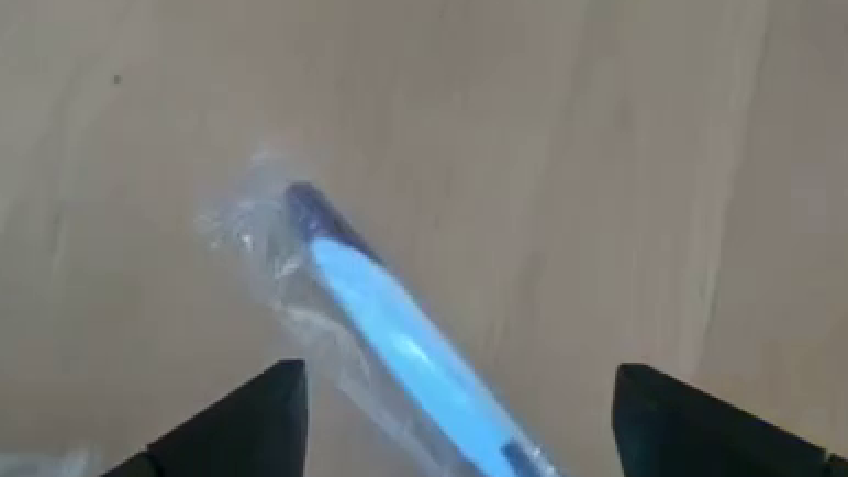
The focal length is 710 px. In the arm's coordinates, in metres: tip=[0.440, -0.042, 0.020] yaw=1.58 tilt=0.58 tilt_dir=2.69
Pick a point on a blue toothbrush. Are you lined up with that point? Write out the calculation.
Blue toothbrush: pixel (385, 322)
Going straight down, the gripper lands at: (421, 393)
Gap right in the image ~ -0.007 m
Gap up in the image ~ 0.013 m
Image right, in the arm's axes = (cos(yaw), sin(yaw)) = (cos(1.58), sin(1.58)) = (-0.009, 1.000)
Image up, in the arm's axes = (-sin(yaw), cos(yaw)) = (-1.000, -0.009)
Move = gap right * image right + gap up * image up = -0.007 * (-0.009, 1.000) + 0.013 * (-1.000, -0.009) = (-0.013, -0.007) m
Target = tip + move = (0.440, -0.042) + (-0.013, -0.007) = (0.427, -0.049) m
Distance to move = sqrt((-0.013)**2 + (-0.007)**2) = 0.015 m
Lined up (within 0.02 m)? 0.015 < 0.02, so yes
